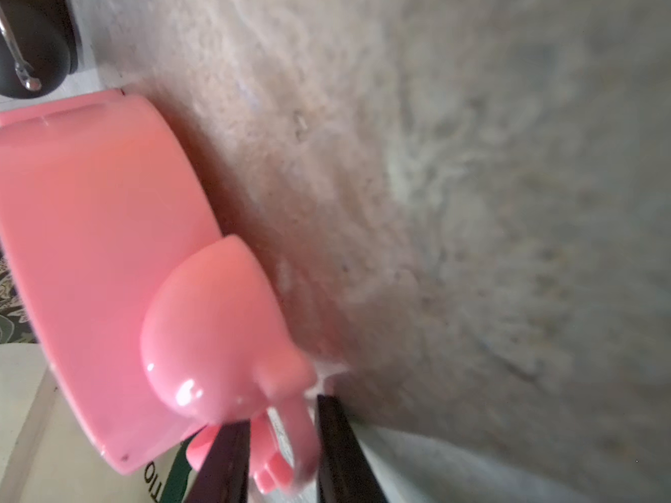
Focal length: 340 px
In gripper coordinates, the offset from the fingertips to the pink clock at pixel x=100, y=238 is 1.6 inches to the left, 2.0 inches up and 0.1 inches forward.
